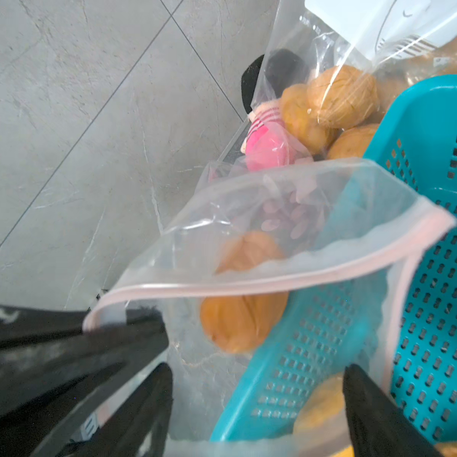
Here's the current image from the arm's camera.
Q: If this photo were printed and then turned round through a full circle, which side would the potato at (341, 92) be on, left or right?
A: right
Q: Seen from the camera, to align the gripper with the potato, should I move the potato left or right?
A: left
